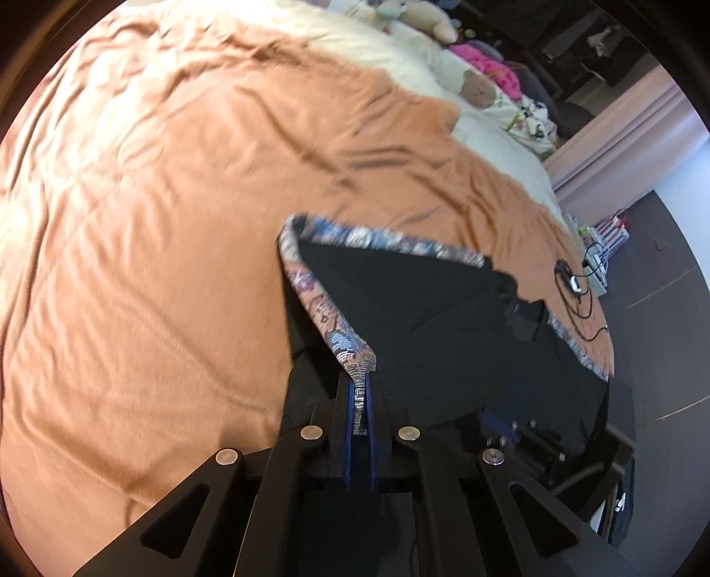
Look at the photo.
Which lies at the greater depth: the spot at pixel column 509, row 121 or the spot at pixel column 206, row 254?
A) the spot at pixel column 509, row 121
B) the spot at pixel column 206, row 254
A
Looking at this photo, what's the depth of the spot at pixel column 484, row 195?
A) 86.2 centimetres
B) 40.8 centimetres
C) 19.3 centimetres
B
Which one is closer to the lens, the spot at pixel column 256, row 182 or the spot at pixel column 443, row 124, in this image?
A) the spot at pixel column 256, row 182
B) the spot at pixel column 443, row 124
A
